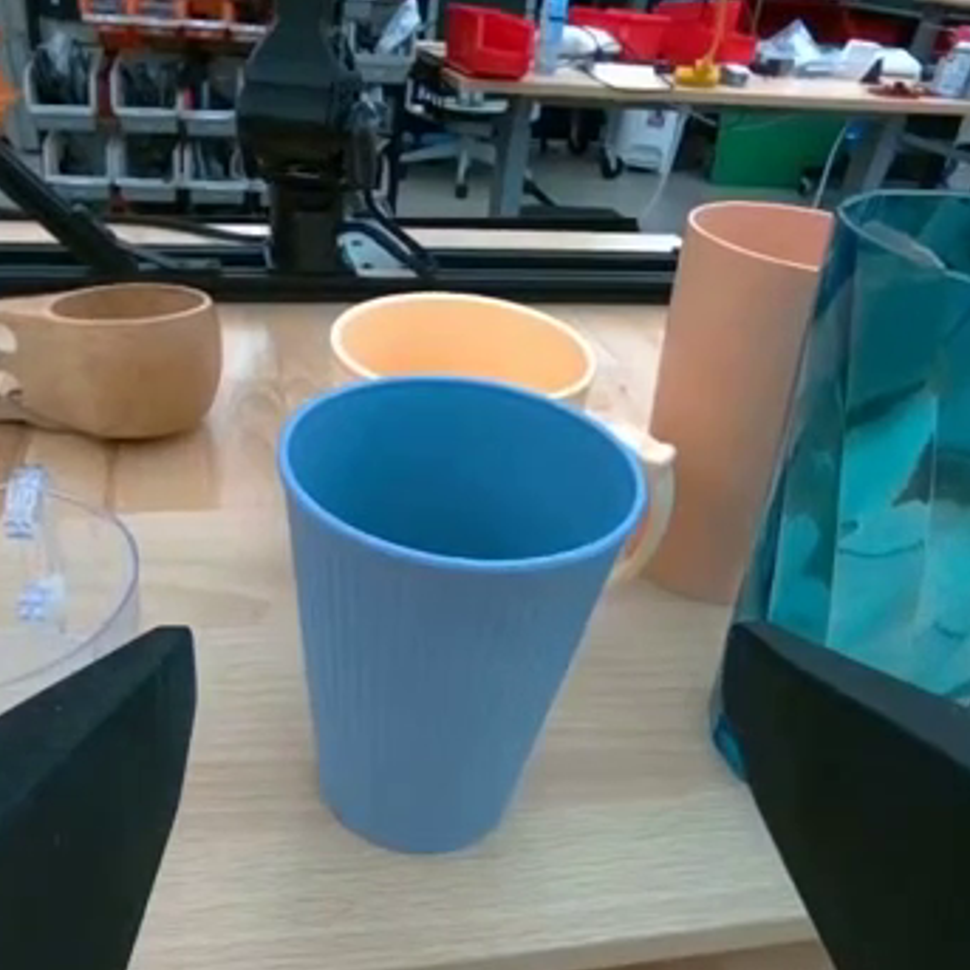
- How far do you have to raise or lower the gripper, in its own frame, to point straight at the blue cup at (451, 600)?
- Down 2.5 cm.
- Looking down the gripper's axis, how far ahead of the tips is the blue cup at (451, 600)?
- 6.5 cm.
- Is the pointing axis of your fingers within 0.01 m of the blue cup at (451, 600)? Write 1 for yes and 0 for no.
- 0
